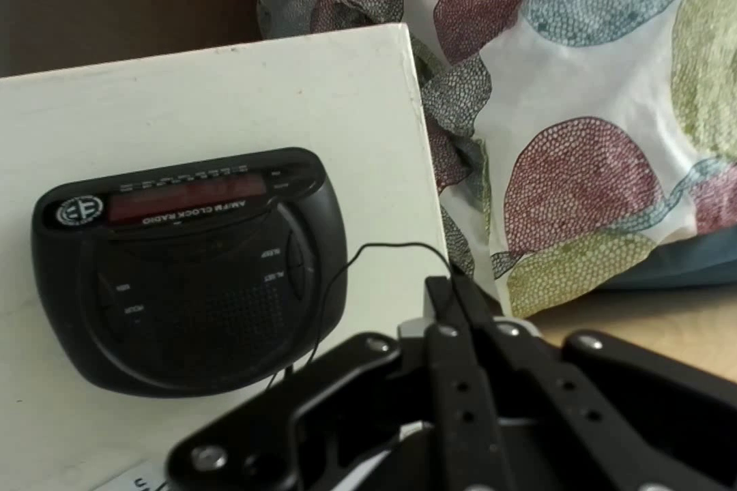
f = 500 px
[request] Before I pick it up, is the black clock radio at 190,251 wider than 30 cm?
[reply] No
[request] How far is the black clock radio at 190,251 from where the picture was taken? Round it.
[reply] 8 in.
